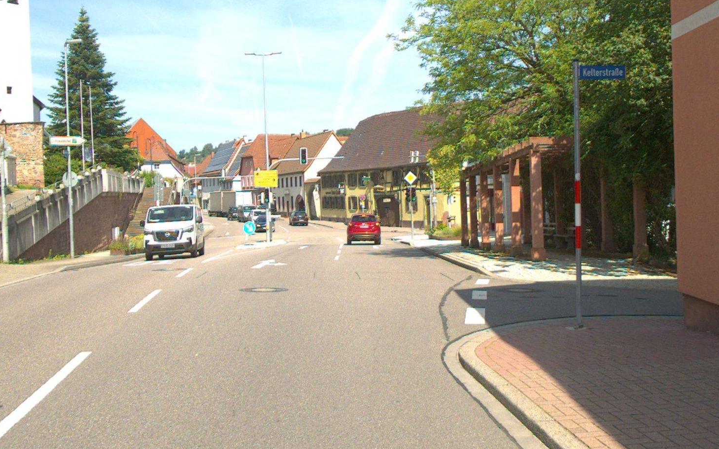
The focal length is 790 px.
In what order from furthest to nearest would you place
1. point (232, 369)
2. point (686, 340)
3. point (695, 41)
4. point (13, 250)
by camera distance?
1. point (13, 250)
2. point (695, 41)
3. point (686, 340)
4. point (232, 369)

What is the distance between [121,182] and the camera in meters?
53.1

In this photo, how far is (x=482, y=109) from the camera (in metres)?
24.6

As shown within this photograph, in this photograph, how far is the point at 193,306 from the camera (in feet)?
37.4

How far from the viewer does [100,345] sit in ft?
27.4

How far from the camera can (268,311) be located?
10961 mm

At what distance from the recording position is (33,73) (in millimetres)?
69836

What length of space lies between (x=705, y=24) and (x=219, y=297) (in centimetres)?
786

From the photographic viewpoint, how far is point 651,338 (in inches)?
313

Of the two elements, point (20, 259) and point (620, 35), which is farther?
point (20, 259)

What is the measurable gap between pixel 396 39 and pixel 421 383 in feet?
62.1

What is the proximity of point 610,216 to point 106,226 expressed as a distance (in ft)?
105

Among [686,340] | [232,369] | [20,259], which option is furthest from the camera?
[20,259]

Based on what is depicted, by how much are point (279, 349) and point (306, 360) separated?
66cm

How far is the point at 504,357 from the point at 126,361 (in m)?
3.57

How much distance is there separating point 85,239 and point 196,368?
3192cm

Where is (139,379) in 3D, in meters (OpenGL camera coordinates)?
(-1.89, -1.27, -6.77)

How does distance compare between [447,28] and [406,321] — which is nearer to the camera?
[406,321]

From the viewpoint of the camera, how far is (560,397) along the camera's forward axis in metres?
5.90

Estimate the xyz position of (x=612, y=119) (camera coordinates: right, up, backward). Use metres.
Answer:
(6.18, 2.45, -19.51)

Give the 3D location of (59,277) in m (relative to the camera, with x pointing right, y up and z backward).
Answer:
(-6.80, -1.15, -17.78)

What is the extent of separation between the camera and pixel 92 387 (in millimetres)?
6402

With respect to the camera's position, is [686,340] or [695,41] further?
[695,41]
